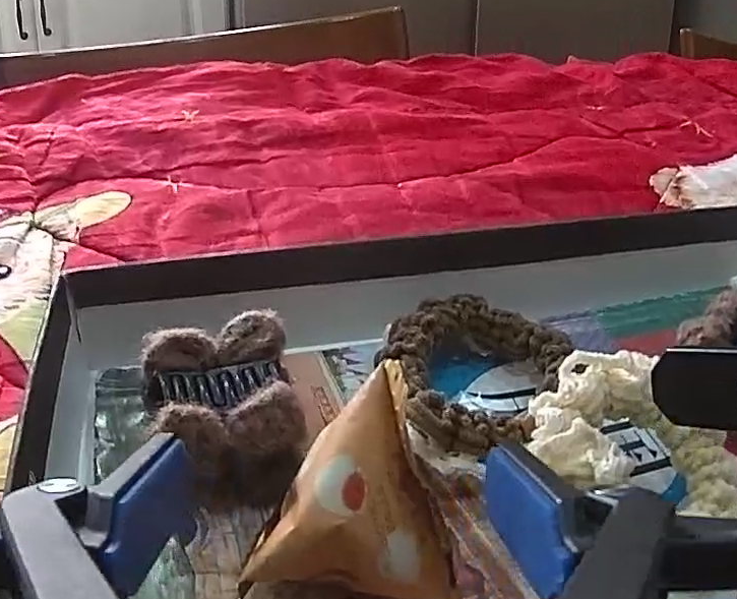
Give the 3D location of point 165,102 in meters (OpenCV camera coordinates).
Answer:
(-0.137, -0.133, 0.488)

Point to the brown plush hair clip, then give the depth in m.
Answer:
(227, 406), 0.196 m

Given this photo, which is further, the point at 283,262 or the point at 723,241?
the point at 723,241

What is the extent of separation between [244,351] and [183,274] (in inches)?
1.94

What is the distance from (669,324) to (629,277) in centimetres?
2.6

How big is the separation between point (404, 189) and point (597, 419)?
0.693 feet

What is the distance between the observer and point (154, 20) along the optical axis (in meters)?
1.59

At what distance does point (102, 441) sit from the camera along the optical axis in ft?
0.70

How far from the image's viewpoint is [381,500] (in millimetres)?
161

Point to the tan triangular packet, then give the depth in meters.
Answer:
(359, 518), 0.157 meters

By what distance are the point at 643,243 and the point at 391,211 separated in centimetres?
12.8

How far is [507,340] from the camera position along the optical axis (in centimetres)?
24.3

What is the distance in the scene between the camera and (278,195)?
374 mm

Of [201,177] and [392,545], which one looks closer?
[392,545]

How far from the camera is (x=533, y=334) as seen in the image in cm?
24.0

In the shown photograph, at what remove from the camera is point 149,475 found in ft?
0.41

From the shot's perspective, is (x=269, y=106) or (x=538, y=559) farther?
(x=269, y=106)

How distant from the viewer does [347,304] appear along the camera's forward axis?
0.858ft

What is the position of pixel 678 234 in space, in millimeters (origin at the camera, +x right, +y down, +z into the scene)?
(126, -26, 289)
